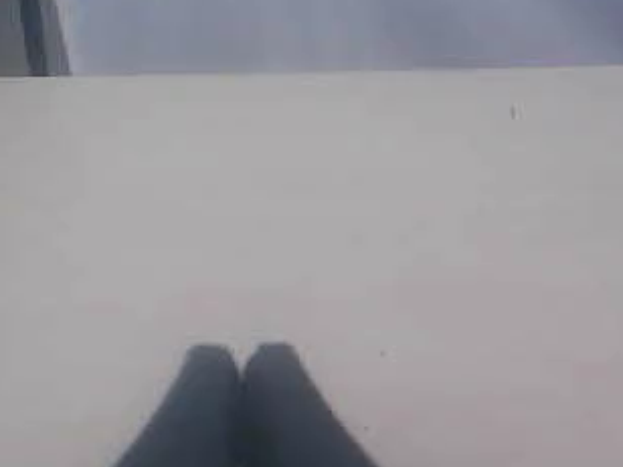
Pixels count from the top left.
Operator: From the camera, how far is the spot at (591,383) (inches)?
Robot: 16.4
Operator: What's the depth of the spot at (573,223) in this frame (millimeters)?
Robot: 519
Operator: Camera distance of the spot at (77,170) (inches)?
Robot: 22.1
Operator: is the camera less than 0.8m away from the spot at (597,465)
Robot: Yes
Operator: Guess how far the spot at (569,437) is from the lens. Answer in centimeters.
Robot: 39.1
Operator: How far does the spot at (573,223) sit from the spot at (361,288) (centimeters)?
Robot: 12.4
